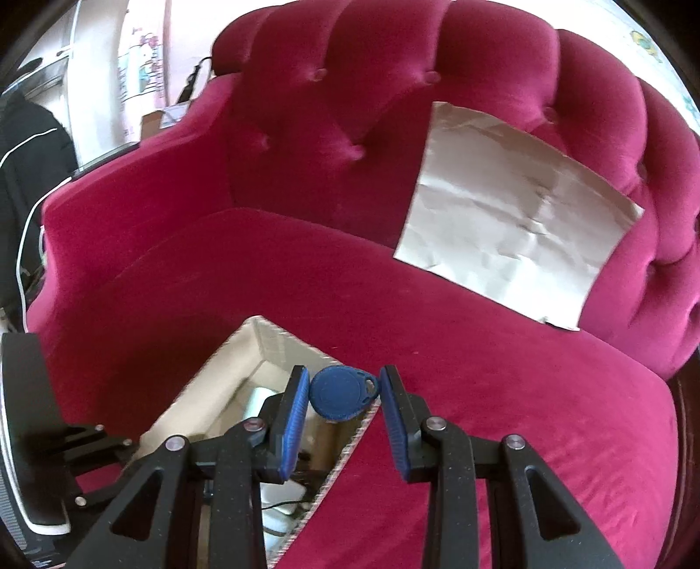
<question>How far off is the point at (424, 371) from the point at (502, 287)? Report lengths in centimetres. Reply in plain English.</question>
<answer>The distance of the point at (502, 287) from the point at (424, 371) is about 18.4 cm.</answer>
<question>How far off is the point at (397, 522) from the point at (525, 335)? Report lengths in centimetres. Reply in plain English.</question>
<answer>The distance of the point at (525, 335) from the point at (397, 522) is about 27.0 cm.</answer>
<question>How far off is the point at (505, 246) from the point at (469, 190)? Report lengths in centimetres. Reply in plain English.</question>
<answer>The distance of the point at (469, 190) from the point at (505, 246) is about 9.2 cm.</answer>
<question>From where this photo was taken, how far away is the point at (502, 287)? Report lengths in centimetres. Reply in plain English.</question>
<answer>The distance from the camera to the point at (502, 287) comes out to 33.5 cm.</answer>
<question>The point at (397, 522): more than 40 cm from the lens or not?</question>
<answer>No.</answer>
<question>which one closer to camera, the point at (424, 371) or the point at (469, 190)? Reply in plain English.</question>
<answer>When the point at (424, 371) and the point at (469, 190) are compared by distance to the camera, the closer is the point at (424, 371).</answer>
